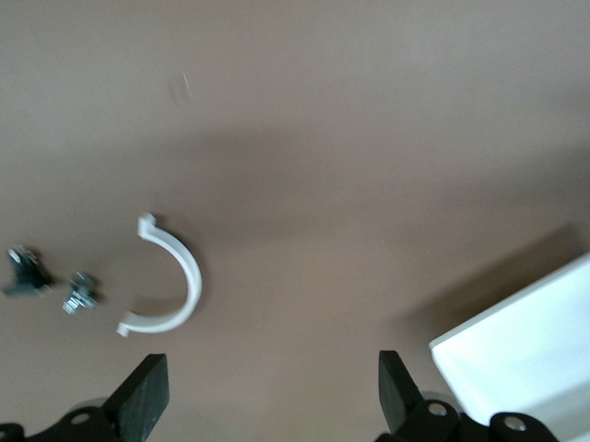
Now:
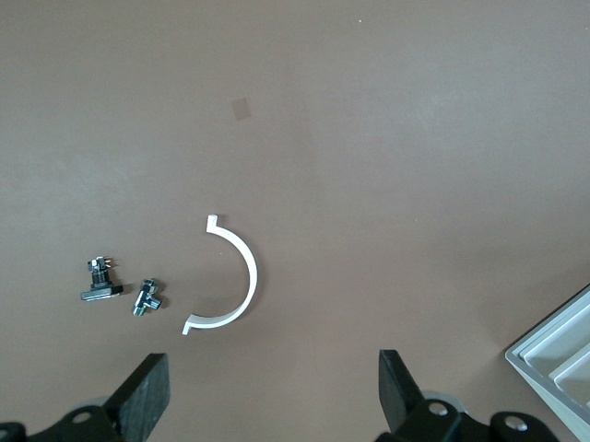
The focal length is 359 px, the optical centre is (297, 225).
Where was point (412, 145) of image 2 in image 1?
[389, 154]
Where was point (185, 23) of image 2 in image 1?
out of view
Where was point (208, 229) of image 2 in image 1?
[140, 235]
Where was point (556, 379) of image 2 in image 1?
hidden
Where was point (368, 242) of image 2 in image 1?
[324, 258]
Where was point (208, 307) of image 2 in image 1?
[148, 308]
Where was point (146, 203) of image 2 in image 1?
[68, 193]
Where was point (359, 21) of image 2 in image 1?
out of view
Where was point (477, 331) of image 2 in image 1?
[430, 352]
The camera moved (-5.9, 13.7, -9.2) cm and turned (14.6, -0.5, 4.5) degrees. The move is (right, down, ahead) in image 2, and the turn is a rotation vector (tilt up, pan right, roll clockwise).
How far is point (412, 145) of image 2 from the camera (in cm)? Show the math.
Same point in image 1: (389, 154)
Lens distortion: small
With the camera's turn undone = (389, 154) rotated by (-14.6, 0.5, -4.5) degrees = (388, 239)
Shift in y = 239 - 145 = 94 px
Pixels from centre = 239 - 225 = 14 px
Depth = (focal length * move down - pixels from centre * move ahead) / shift = (359 * 13.7 - 14 * (-9.2)) / 94 = (4918.3 - (-128.8)) / 94 = 5047.1 / 94 = 53.7 cm
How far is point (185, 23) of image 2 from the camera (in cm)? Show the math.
Same point in image 1: out of view, so can't triangulate
Estimated depth ≈ 52.4 cm
